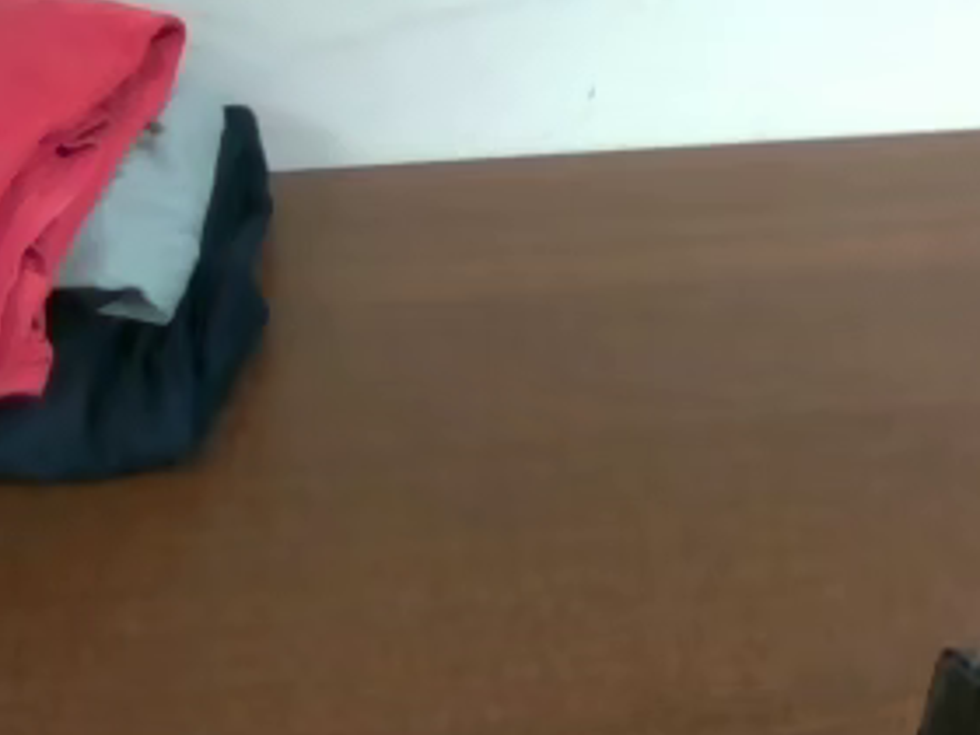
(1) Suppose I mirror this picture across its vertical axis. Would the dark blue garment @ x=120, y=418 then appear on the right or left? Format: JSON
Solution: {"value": "right"}
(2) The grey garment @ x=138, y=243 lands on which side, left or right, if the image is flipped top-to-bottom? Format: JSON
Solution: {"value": "left"}
